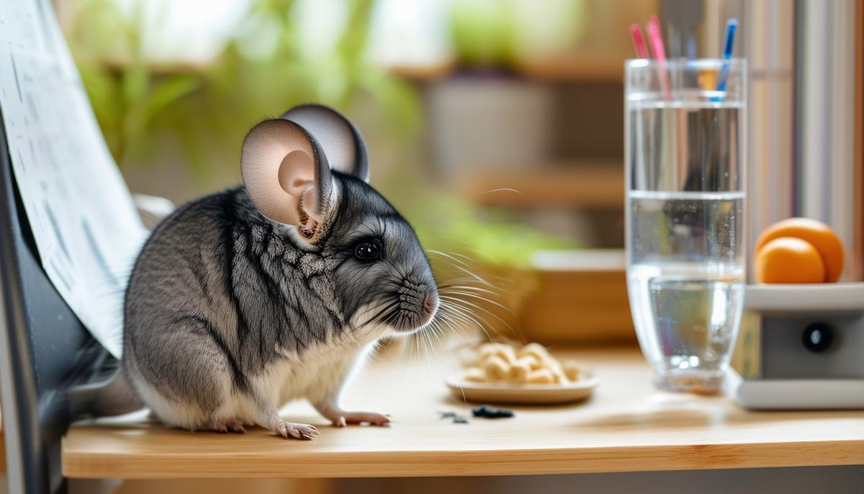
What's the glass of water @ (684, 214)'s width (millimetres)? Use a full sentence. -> Width-wise, the glass of water @ (684, 214) comes in at 75 millimetres.
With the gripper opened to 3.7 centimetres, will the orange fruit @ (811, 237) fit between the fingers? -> No
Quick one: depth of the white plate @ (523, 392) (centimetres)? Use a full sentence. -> The white plate @ (523, 392) sits 87 centimetres from the camera.
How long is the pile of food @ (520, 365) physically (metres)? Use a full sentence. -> In real life, the pile of food @ (520, 365) is about 0.07 metres long.
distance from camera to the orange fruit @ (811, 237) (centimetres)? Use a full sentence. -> The camera is separated from the orange fruit @ (811, 237) by 89 centimetres.
